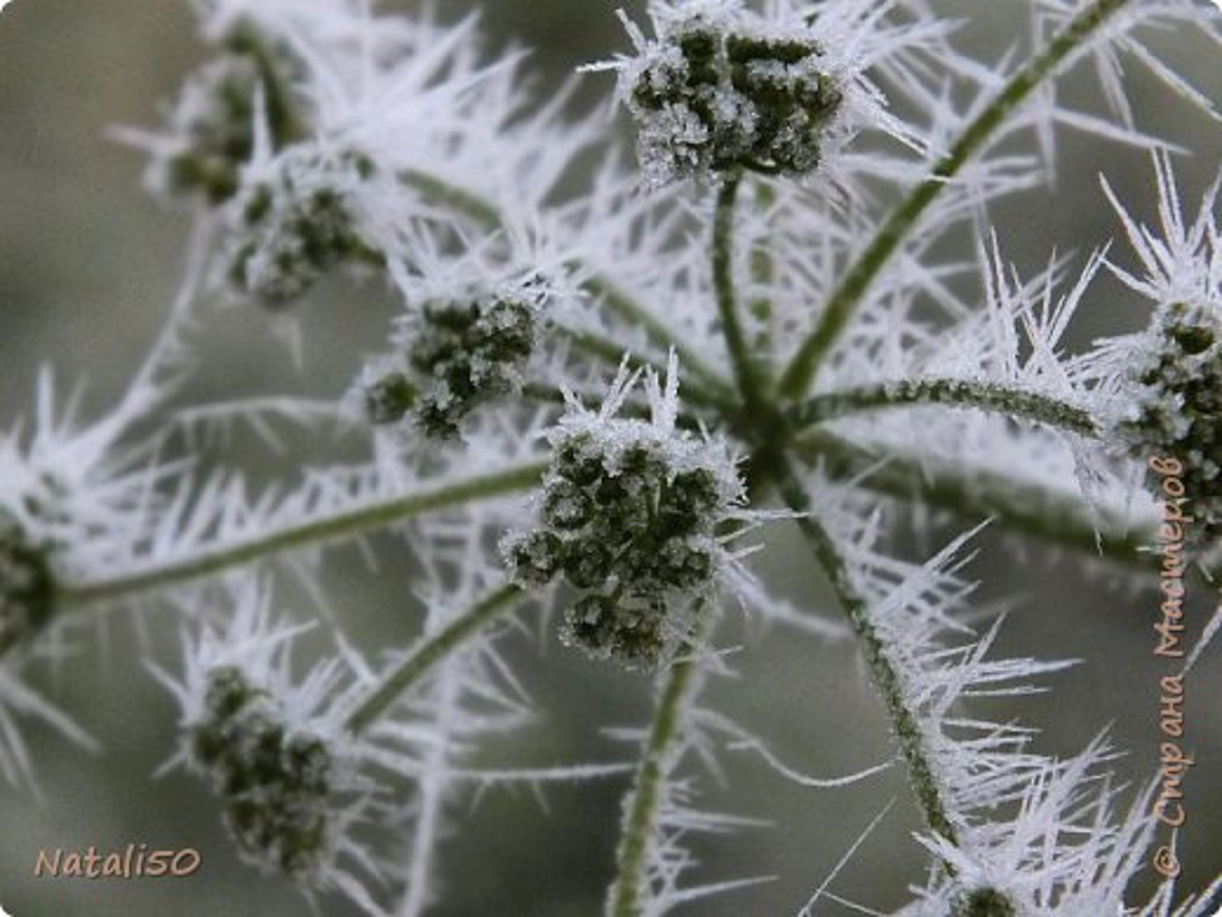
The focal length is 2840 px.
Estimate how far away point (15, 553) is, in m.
0.194
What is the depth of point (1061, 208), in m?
0.215
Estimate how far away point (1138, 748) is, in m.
0.174
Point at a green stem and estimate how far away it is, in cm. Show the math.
Position in the image: (309, 534)
Opposite edges: (64, 600), (544, 469)
Span in the image = sqrt((544 - 64)^2 + (600 - 469)^2) = 498 px
Actual span ≈ 3.1 cm
Depth = focal length * actual span / span in the image = 2840 * 3.1 / 498 = 17.7 cm
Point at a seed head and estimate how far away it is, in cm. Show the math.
Position in the image: (264, 774)
Opposite edges: (212, 671), (311, 873)
Span in the image = sqrt((311 - 212)^2 + (873 - 671)^2) = 225 px
Actual span ≈ 1.3 cm
Depth = focal length * actual span / span in the image = 2840 * 1.3 / 225 = 16.4 cm
